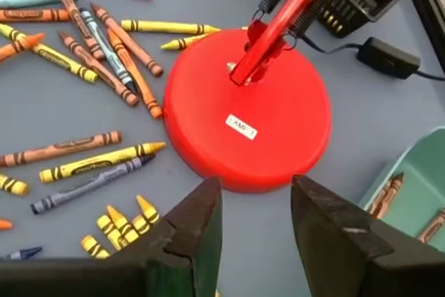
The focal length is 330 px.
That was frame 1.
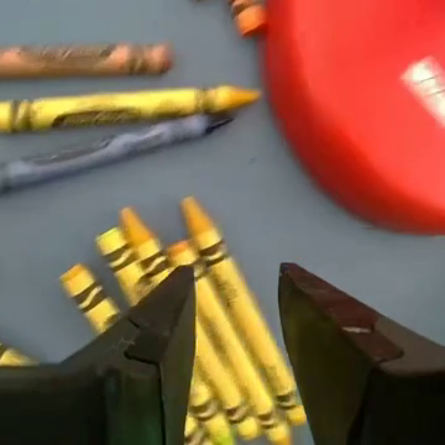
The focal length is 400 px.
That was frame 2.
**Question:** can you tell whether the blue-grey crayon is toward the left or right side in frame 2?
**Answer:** left

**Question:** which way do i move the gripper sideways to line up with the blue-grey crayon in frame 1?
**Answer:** left

